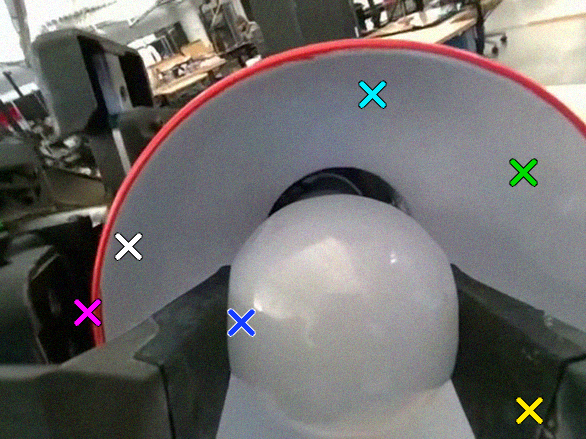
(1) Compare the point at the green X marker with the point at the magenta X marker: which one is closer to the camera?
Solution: point at the green X marker
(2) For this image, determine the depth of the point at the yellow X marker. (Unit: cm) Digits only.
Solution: 6.6
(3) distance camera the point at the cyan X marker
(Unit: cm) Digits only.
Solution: 8.8
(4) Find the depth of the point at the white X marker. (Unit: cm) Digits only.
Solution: 9.7
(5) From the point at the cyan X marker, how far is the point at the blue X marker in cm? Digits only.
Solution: 5.8
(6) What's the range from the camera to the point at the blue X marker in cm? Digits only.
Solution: 8.2
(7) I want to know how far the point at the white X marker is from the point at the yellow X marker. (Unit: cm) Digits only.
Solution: 9.0
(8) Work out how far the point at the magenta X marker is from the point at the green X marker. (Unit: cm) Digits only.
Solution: 13.4
